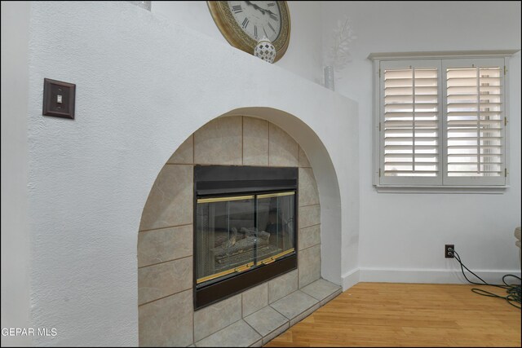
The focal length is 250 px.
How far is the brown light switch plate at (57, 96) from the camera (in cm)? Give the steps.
Edge pixels: (59, 80), (59, 117)
Actual size ≈ 9.6 cm
Apparent size = 117 − 80 = 37 px
Depth = focal length × actual size / apparent size = 250 × 9.6 / 37 = 64.9 cm
